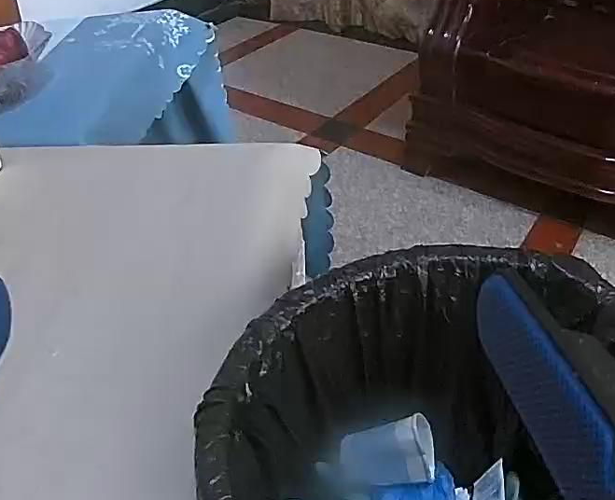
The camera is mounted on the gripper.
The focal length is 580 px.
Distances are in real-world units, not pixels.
> Give me the direct distance from the spot at x=580, y=365 to the spot at x=300, y=363.
365 millimetres
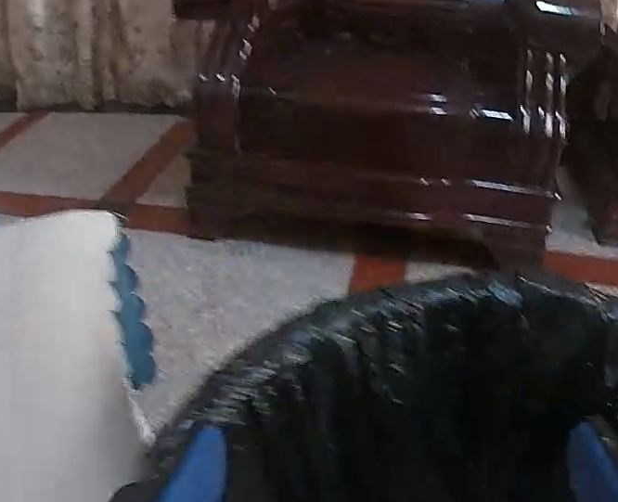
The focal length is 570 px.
> Give me the direct distance from the spot at x=540, y=116 to the spot at x=18, y=308.
962 millimetres
